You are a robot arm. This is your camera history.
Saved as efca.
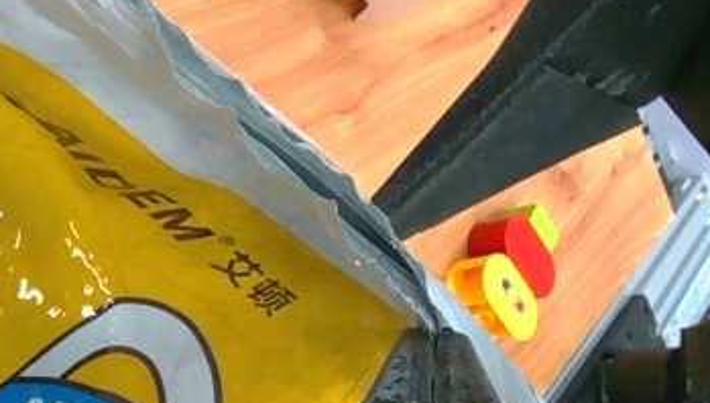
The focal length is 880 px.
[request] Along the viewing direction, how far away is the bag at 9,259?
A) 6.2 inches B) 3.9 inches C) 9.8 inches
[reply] A)
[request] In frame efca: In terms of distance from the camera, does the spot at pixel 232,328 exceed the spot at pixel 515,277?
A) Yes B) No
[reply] B)
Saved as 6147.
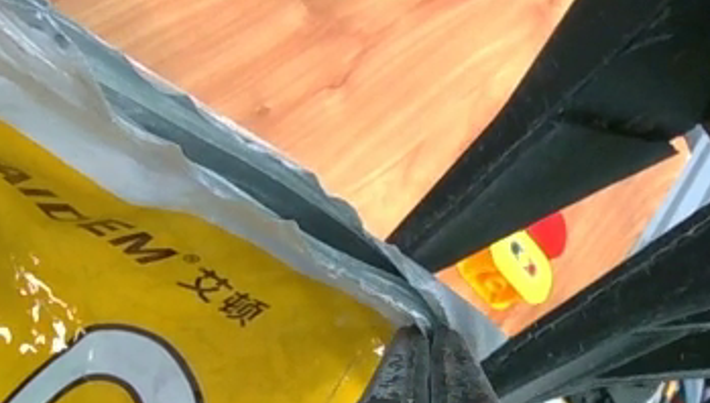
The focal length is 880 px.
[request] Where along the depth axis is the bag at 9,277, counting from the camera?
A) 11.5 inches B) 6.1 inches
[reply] B)
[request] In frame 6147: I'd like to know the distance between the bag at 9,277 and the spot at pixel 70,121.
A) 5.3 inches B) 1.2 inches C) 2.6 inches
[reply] B)
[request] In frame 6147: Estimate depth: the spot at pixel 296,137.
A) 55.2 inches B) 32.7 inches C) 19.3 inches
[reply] C)
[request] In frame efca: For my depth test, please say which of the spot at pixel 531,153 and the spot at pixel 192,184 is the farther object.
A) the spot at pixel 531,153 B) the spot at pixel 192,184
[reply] A)
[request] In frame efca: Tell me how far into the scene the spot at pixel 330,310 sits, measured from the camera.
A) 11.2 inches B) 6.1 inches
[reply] B)
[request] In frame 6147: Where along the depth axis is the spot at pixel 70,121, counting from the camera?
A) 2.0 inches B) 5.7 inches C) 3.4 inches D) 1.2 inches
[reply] B)
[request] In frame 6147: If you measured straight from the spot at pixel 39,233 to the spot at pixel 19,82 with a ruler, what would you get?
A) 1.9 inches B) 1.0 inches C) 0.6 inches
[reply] B)
